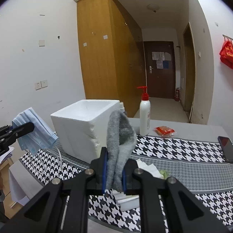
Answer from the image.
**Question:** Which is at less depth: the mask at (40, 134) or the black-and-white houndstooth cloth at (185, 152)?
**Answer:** mask

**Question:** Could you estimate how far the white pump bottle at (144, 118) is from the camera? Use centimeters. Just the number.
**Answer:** 41.0

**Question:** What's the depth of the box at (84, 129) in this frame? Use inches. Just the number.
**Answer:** 10.2

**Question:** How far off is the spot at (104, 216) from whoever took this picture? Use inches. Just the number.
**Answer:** 6.5

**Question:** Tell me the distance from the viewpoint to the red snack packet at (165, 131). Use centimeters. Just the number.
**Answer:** 41.9

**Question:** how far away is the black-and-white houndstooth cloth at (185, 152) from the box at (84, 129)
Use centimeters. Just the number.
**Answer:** 33.7

